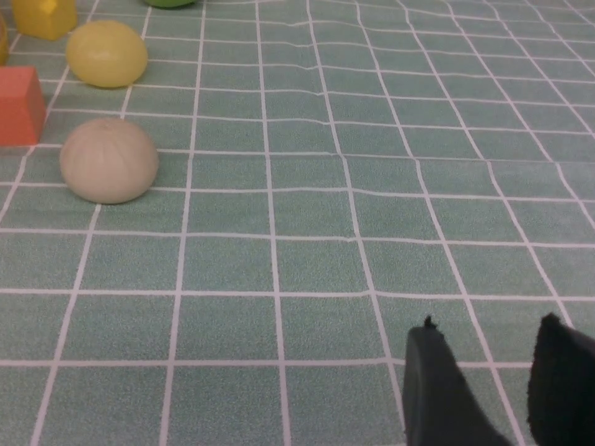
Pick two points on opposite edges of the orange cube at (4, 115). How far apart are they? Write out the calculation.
Physical span ≈ 4.8 cm
Endpoints: (4, 66), (4, 145)
Apparent span = 145 - 66 = 79 px
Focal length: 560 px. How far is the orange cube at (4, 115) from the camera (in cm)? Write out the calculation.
Distance = focal length · physical span / apparent span = 560 · 4.8 / 79 = 34.0 cm
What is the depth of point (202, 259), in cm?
29.0
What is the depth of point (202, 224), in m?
0.310
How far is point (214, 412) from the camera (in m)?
0.227
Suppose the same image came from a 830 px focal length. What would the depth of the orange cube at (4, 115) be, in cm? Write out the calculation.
Distance = focal length · physical span / apparent span = 830 · 4.8 / 79 = 50.4 cm
